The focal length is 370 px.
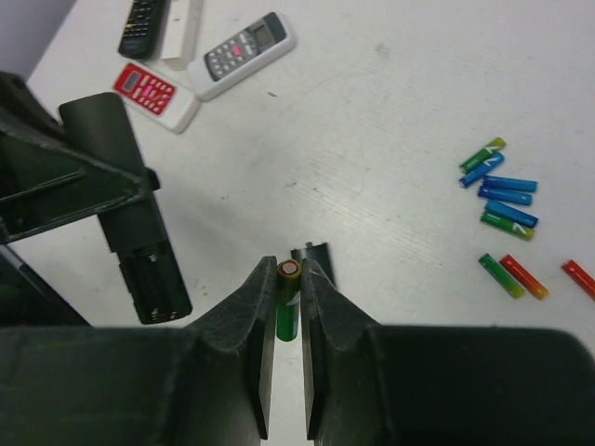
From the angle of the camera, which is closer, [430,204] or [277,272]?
[277,272]

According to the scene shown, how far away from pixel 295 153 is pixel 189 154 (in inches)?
5.29

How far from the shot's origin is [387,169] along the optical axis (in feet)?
1.198

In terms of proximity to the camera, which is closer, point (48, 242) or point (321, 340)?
point (321, 340)

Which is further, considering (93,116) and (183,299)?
(183,299)

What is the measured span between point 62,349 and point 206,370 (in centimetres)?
1.7

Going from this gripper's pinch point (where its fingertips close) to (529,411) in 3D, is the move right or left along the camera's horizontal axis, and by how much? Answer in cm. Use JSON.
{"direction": "right", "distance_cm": 2.2}

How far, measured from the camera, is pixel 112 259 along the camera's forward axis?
0.443m

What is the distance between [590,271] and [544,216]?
0.184 ft

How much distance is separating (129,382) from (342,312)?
6.4cm

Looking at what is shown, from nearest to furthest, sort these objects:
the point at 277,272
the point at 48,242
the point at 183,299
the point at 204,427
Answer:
the point at 204,427 → the point at 277,272 → the point at 183,299 → the point at 48,242

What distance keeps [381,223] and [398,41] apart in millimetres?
199

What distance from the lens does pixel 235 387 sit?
0.052 meters

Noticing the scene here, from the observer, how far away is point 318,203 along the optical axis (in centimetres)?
37.9

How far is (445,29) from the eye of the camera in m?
0.375

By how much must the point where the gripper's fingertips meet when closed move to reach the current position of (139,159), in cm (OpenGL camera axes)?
(-9.3, 5.7, -7.5)

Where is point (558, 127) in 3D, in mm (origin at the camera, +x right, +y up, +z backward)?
(236, 85, -326)

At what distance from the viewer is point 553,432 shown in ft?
0.094

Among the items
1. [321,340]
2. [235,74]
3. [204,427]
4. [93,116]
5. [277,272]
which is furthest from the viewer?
[235,74]

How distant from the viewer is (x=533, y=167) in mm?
325

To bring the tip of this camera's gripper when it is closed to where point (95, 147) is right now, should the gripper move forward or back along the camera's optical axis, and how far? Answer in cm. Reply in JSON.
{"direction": "forward", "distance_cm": 6.4}

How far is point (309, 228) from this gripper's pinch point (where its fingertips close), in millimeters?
229

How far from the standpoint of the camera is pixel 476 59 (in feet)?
1.180

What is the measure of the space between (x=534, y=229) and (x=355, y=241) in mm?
155

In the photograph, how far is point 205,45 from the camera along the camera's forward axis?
0.465m

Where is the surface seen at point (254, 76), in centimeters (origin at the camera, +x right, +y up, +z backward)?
(-4.9, 17.3, -43.4)

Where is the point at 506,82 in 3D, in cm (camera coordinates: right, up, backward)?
(20.2, 13.4, -34.7)
